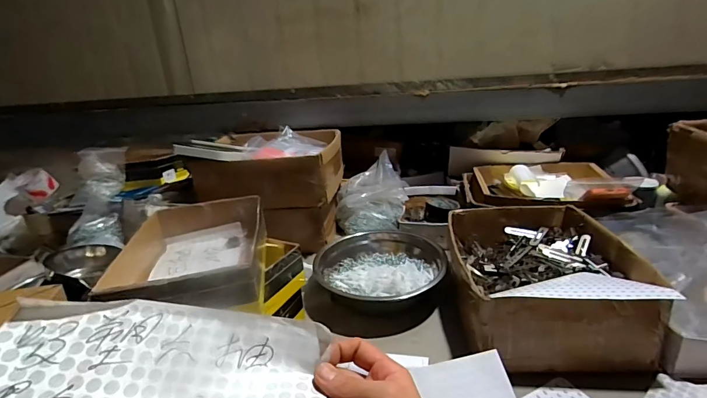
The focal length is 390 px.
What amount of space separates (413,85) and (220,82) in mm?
500

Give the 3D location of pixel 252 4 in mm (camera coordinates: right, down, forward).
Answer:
(-243, -467, 927)

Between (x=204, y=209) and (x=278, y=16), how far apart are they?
0.55 m

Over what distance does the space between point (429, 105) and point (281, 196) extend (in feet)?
1.40

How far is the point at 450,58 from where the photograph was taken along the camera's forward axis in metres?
0.92

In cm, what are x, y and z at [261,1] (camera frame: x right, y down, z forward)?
(-22.0, -47.1, 92.0)

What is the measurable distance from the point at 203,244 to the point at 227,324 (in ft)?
1.09

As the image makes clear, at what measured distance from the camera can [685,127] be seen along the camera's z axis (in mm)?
689

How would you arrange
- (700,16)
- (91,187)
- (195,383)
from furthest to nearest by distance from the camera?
(91,187) > (700,16) > (195,383)

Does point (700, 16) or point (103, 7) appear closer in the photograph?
point (700, 16)

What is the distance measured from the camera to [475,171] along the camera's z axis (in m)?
0.97

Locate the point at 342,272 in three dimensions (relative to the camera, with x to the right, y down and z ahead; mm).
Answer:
(-23, 147, 768)

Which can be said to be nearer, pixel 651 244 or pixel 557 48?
pixel 651 244

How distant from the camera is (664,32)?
2.632ft

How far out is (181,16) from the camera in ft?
3.16

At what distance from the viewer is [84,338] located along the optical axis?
29.2 cm

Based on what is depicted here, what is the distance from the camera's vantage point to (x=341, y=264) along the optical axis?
0.79 meters

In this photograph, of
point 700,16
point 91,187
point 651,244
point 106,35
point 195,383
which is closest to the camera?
point 195,383

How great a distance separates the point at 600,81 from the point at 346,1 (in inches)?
23.89

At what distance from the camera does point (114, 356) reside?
28.8 centimetres

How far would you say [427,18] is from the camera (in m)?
0.90

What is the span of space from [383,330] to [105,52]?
1.02 meters

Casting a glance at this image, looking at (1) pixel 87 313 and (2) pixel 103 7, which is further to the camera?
(2) pixel 103 7
